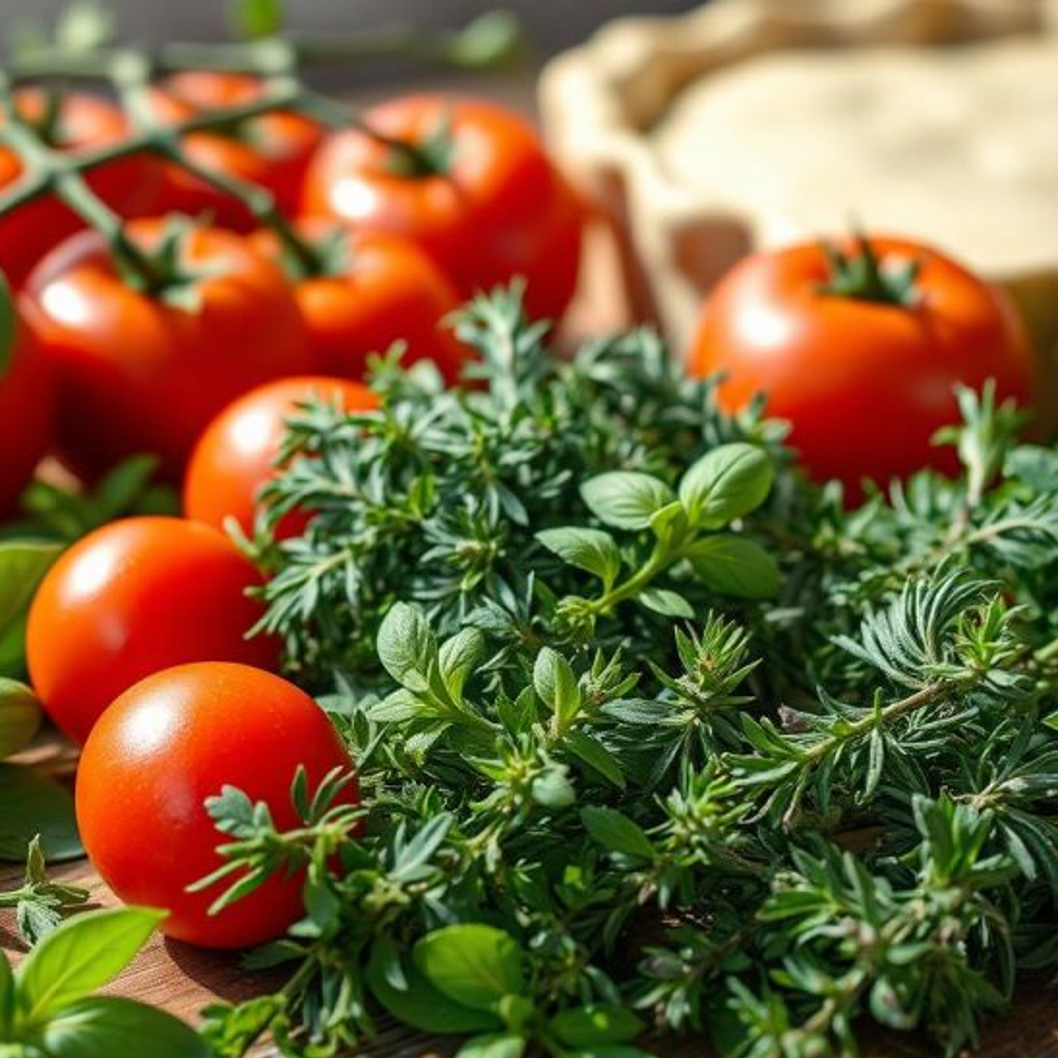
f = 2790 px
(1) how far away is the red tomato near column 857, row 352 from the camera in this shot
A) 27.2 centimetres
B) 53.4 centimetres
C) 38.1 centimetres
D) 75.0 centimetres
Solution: B
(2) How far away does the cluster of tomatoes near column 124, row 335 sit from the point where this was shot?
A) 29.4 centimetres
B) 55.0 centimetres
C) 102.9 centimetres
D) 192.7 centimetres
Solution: B
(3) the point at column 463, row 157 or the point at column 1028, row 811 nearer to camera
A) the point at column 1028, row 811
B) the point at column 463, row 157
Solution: A
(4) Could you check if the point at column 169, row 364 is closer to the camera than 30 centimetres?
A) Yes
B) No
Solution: B
